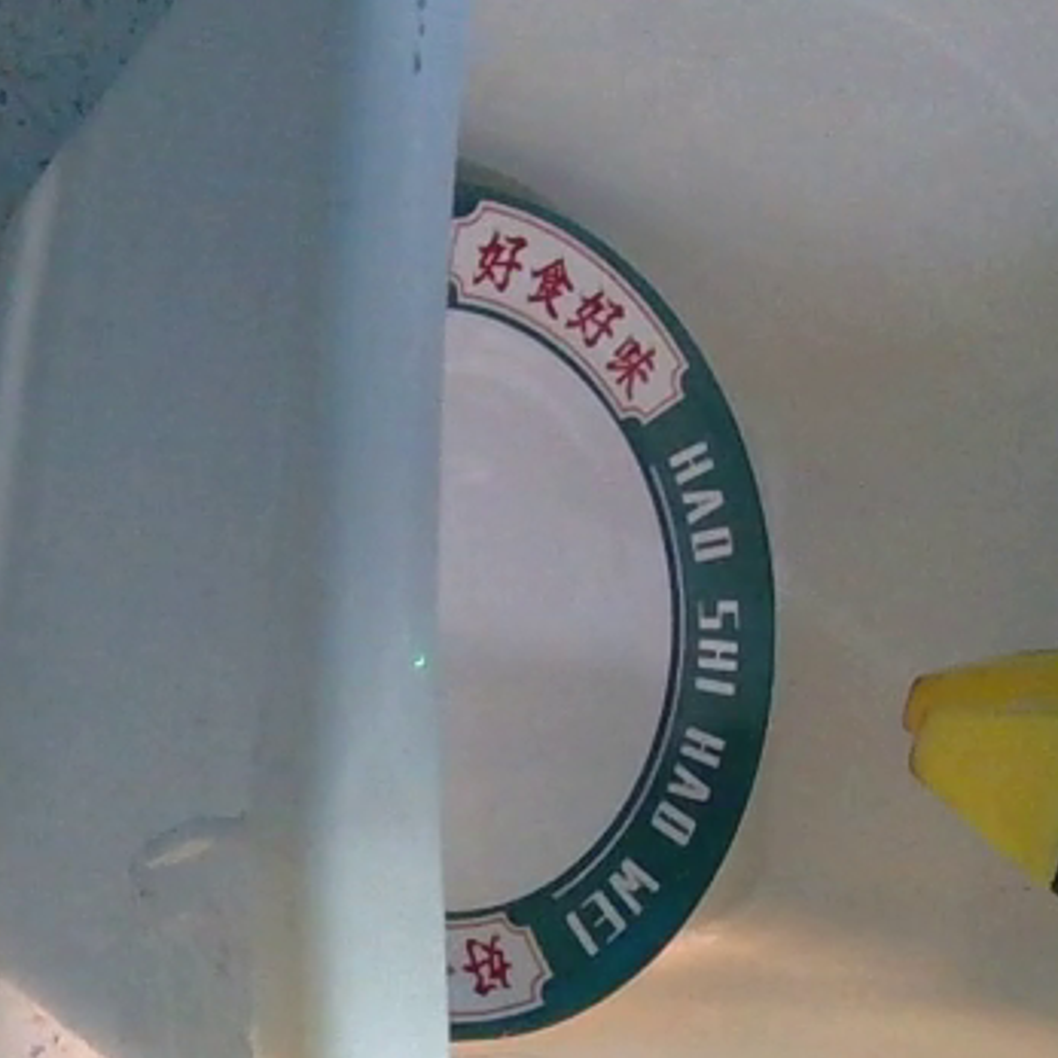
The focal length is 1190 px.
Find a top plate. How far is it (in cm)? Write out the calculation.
Location: (614, 605)
Endpoints: (606, 245), (606, 998)
Apparent span = 998 - 245 = 753 px
Real span ≈ 17.4 cm
Depth = focal length × real span / apparent span = 1190 × 17.4 / 753 = 27.5 cm
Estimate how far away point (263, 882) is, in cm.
9.8
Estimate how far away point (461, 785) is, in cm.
27.3
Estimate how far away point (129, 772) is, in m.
0.154
